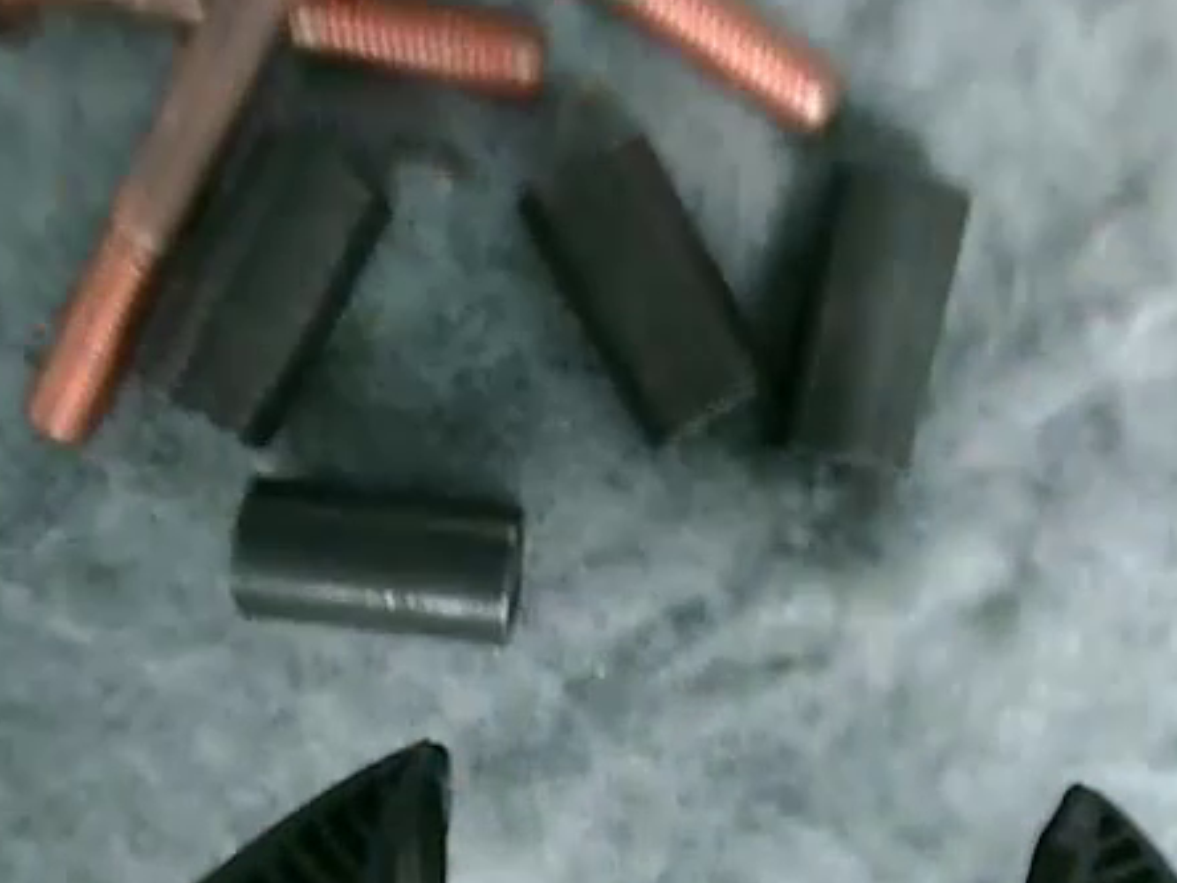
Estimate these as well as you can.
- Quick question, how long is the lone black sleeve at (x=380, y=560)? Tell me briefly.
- Roughly 1.4in.
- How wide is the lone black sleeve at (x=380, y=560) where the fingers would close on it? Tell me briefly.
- I'd estimate 0.7in.
